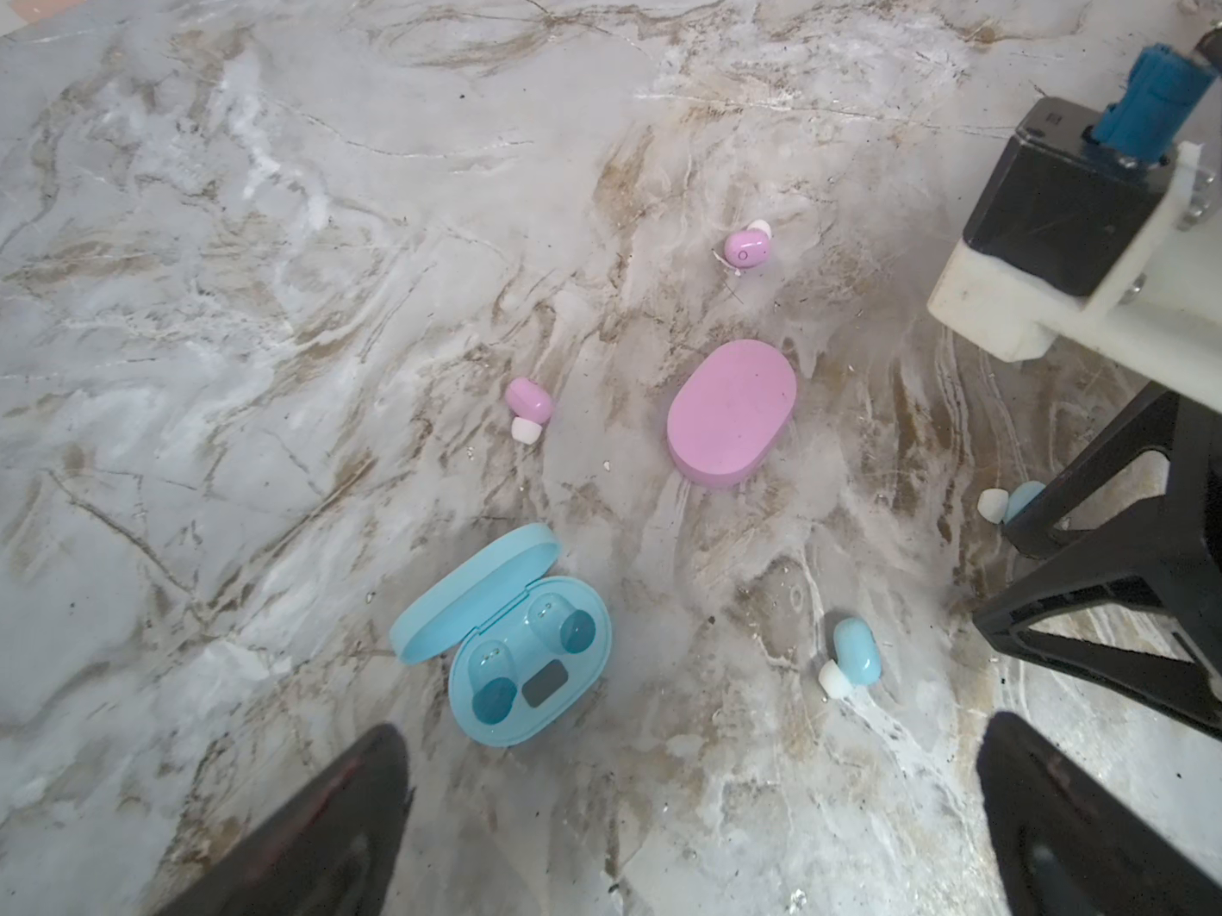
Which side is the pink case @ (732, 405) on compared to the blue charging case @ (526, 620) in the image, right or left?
Right.
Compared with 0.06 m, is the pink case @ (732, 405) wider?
No.
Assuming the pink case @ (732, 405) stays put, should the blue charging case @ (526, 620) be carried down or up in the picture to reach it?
Up.
